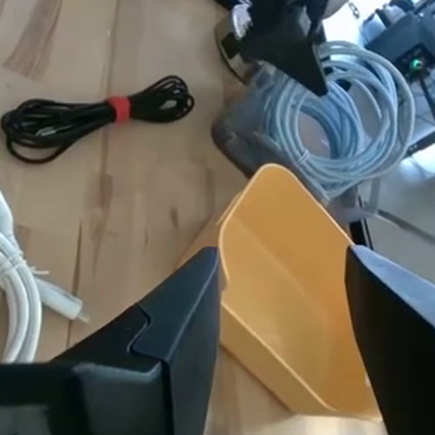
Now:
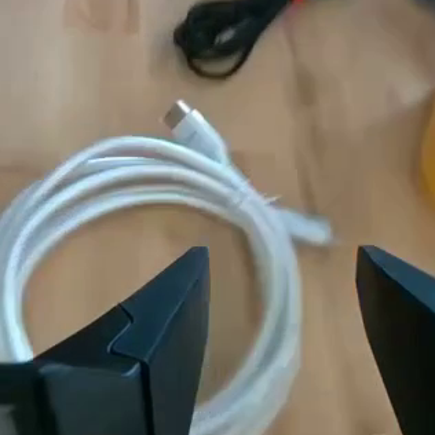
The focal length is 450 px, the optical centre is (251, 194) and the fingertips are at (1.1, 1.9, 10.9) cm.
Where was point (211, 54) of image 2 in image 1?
[30, 142]
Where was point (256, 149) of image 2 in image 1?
[43, 228]
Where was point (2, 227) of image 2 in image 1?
out of view
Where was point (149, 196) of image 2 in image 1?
out of view
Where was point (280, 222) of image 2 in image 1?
[37, 291]
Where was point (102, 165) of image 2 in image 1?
out of view
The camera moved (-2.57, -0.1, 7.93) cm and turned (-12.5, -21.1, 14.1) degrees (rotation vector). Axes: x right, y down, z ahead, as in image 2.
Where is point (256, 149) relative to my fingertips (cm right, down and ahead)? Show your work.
Match in image 1: (43, 228)
Lens distortion: small, but the parallax is too slight for a reliable depth
Depth by eye ≈ 26.0 cm
Right of the camera = (x - centre x) × depth / focal length = (256 - 251) × 26.0 / 450 = 0.3 cm
Down from the camera = (y - centre y) × depth / focal length = (149 - 194) × 26.0 / 450 = -2.6 cm
From the fingertips = (right, down, depth) - fingertips = (0.3, -2.6, 26.0) - (1.1, 1.9, 10.9) = (-0.8, -4.5, 15.1) cm
Between the fingers? no
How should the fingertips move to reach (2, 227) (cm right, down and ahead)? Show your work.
Match in image 1: out of view, so can't triangulate
Depth by eye ≈ 19.3 cm
Right of the camera = (x - centre x) × depth / focal length = (2 - 251) × 19.3 / 450 = -10.7 cm
Down from the camera = (y - centre y) × depth / focal length = (227 - 194) × 19.3 / 450 = 1.4 cm
From the fingertips = (right, down, depth) - fingertips = (-10.7, 1.4, 19.3) - (1.1, 1.9, 10.9) = (-11.8, -0.5, 8.4) cm
Between the fingers? no
